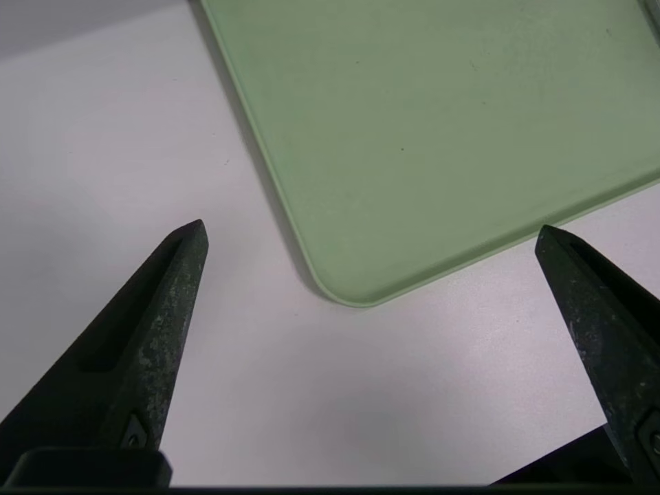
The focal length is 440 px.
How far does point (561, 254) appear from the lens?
0.358 ft

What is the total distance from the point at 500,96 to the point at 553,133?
0.150 ft

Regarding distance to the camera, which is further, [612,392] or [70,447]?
[612,392]

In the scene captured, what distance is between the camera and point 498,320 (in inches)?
11.69

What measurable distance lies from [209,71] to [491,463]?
1.037ft

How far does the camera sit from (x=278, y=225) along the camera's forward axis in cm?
28.3

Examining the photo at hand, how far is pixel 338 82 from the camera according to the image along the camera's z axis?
29.2 cm

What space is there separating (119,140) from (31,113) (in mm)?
54

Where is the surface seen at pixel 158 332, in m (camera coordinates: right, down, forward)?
(-0.033, 0.017, 0.087)

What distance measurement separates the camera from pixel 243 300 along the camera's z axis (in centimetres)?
27.7

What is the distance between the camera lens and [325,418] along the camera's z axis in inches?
10.97

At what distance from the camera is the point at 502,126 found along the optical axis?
0.304 meters

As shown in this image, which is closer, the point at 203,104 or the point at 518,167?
the point at 203,104

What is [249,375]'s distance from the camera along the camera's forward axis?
274mm

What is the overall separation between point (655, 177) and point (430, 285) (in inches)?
7.43

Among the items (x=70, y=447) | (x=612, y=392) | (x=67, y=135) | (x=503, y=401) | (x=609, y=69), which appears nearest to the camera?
(x=70, y=447)

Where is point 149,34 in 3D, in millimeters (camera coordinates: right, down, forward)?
(-114, -134, 281)

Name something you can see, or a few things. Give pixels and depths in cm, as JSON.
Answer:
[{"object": "desk", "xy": [35, 171], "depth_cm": 26.7}]
